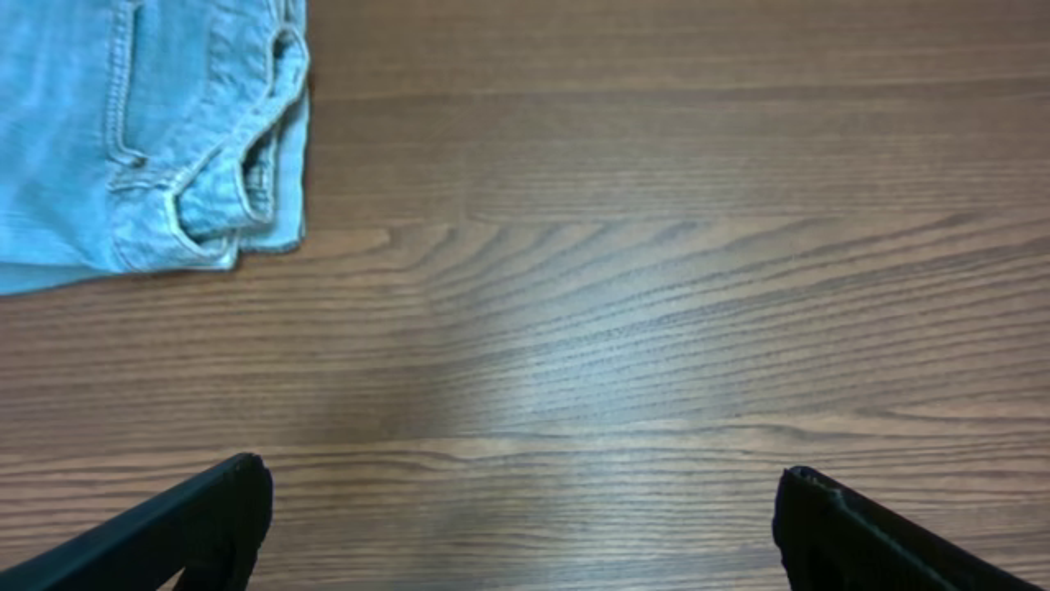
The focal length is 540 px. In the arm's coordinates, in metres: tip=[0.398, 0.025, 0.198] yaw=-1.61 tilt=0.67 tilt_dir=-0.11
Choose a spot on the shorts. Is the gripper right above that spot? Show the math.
Shorts: pixel (155, 84)
Where the gripper would land: (502, 435)
Offset right in the picture: about -0.203 m
Offset up in the picture: about 0.193 m
Picture right, in the arm's axes = (cos(yaw), sin(yaw)) = (cos(-1.61), sin(-1.61)) = (-0.039, -0.999)
Picture up, in the arm's axes = (-sin(yaw), cos(yaw)) = (0.999, -0.039)
Move = offset right * picture right + offset up * picture up = -0.203 * (-0.039, -0.999) + 0.193 * (0.999, -0.039) = (0.201, 0.195) m
New position = tip + move = (0.398, 0.025) + (0.201, 0.195) = (0.599, 0.220) m
Length of the move = sqrt(0.201^2 + 0.195^2) = 0.280 m
Lined up (within 0.02 m)? 0.280 >= 0.02, so no
